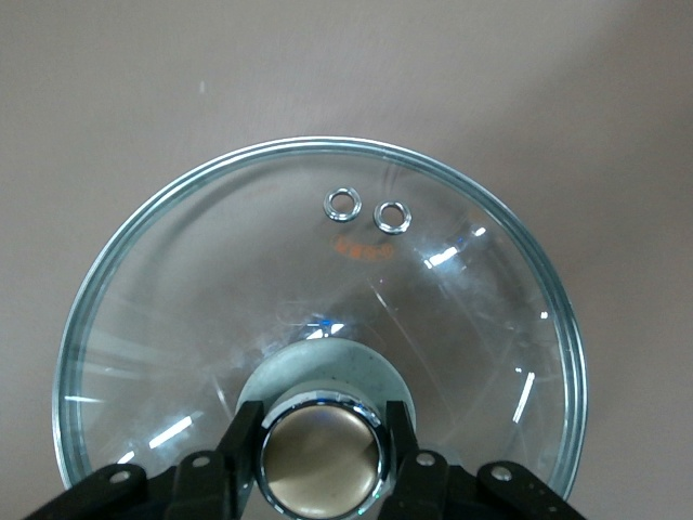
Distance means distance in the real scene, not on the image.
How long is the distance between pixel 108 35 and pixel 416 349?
22.2 cm

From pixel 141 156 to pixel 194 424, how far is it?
142 millimetres

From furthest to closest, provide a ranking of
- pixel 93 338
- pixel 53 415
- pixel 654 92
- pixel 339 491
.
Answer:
pixel 654 92 → pixel 93 338 → pixel 53 415 → pixel 339 491

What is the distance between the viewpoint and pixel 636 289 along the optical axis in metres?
0.242

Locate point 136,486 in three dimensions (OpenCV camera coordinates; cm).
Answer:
(-5.4, 5.6, 10.5)

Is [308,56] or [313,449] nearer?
[313,449]

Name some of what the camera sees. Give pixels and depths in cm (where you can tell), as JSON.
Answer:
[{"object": "clear glass lid", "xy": [326, 271]}, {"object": "tan knob", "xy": [324, 459], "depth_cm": 13.9}]

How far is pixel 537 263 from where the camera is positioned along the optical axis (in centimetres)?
19.4

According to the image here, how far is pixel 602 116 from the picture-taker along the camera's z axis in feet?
0.745

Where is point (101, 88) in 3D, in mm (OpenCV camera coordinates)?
(-126, -90, 211)

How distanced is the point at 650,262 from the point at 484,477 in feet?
0.661

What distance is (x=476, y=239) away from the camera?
0.210m

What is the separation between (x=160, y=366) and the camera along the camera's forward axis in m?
0.215

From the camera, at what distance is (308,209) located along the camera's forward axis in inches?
8.25

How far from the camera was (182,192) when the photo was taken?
0.625 feet

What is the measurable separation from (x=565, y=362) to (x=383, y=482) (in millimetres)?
109

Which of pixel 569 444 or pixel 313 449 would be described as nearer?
pixel 313 449

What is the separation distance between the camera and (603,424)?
0.831 ft
